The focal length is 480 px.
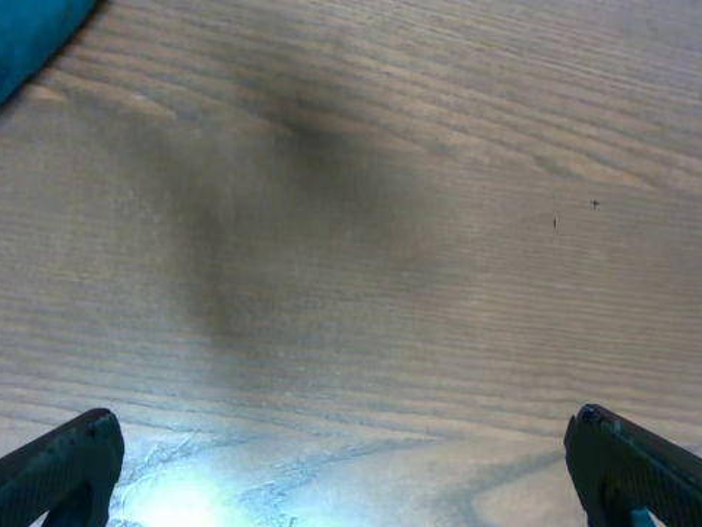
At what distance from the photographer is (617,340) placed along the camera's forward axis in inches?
12.90

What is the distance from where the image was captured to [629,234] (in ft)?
1.138

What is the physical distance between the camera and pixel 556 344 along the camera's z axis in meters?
0.317

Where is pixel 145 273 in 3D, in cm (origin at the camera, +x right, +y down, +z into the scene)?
(-11.8, 0.5, 27.1)

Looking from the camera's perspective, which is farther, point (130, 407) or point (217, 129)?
point (217, 129)

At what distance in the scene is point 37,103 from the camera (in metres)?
0.276

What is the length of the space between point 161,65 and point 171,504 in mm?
259

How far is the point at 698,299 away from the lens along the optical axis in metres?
0.349

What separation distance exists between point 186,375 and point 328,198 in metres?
0.136

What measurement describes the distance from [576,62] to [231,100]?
265mm

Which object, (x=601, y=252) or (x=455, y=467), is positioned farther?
(x=601, y=252)

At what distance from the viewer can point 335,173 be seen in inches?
12.09

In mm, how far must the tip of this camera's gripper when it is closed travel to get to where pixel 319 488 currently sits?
197

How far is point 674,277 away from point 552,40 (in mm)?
201

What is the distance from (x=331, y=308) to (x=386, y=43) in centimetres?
19.1

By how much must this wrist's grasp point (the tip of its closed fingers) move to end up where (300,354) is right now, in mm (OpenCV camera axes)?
(-28, 20, 185)

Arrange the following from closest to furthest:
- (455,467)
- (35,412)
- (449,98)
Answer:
(35,412) → (455,467) → (449,98)

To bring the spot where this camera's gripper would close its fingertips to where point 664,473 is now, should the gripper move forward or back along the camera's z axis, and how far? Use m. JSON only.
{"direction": "back", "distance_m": 0.027}

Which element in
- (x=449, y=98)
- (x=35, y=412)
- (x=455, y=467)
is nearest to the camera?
(x=35, y=412)

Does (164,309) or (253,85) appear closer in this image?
(164,309)

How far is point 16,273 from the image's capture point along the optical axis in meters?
0.256

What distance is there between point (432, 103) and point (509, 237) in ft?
0.354

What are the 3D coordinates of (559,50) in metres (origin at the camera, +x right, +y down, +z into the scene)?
(0.161, -0.164, 0.366)

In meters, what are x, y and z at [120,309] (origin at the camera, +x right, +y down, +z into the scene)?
(-0.129, 0.026, 0.264)

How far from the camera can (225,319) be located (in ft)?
0.903

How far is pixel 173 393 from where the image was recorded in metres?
0.261

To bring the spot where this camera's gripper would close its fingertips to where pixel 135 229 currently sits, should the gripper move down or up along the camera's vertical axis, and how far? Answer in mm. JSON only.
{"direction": "up", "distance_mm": 54}
